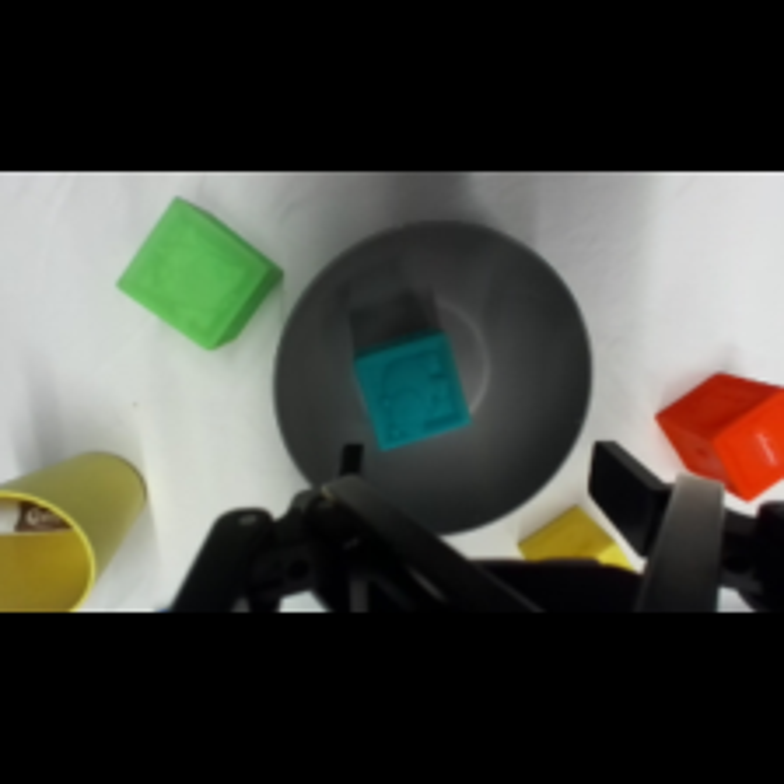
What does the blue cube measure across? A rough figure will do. 0.05 m
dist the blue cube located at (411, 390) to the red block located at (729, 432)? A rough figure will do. 0.20 m
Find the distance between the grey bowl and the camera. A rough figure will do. 0.27 m
